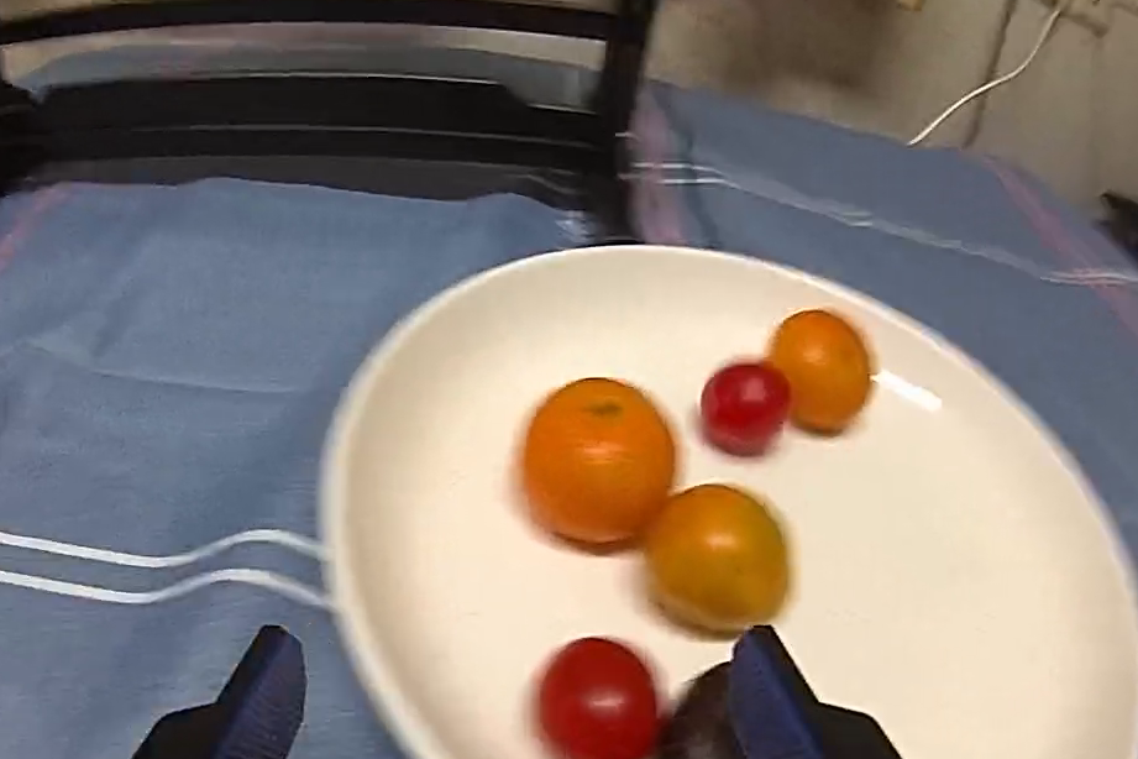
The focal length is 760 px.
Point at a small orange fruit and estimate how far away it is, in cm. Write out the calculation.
Pixel: (598, 457)
Opposite edges: (598, 378), (598, 546)
Apparent span = 546 − 378 = 168 px
Real span ≈ 4.5 cm
Depth = focal length × real span ÷ apparent span = 760 × 4.5 ÷ 168 = 20.4 cm
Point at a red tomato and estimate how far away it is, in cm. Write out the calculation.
Pixel: (598, 692)
Opposite edges: (538, 707), (659, 707)
Apparent span = 659 − 538 = 121 px
Real span ≈ 2.5 cm
Depth = focal length × real span ÷ apparent span = 760 × 2.5 ÷ 121 = 15.7 cm
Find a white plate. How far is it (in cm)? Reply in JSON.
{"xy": [961, 603], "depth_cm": 21.5}
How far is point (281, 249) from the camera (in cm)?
31.5
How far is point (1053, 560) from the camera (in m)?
0.216
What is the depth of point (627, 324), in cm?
27.5
